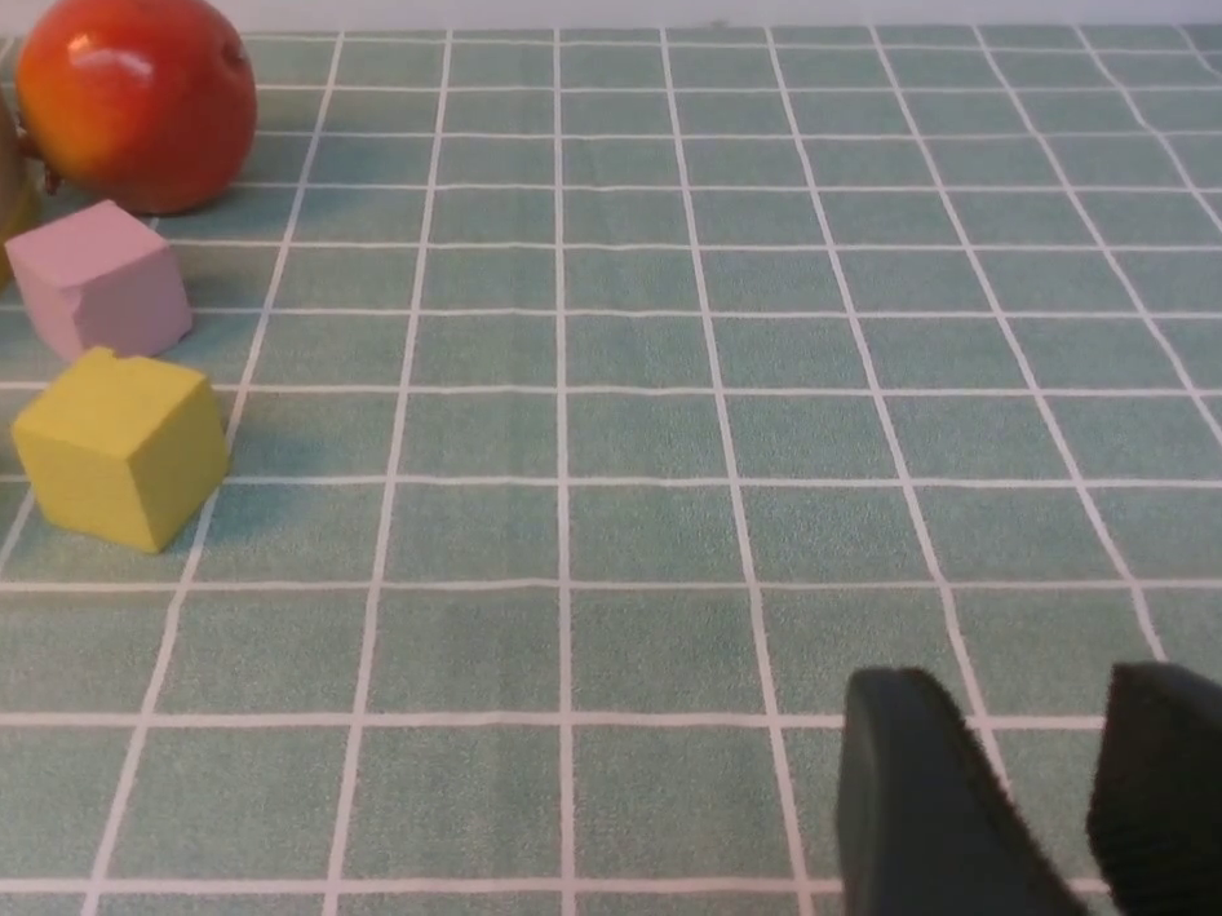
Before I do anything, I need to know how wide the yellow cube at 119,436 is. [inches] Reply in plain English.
The physical width of the yellow cube at 119,436 comes out to 2.1 inches.
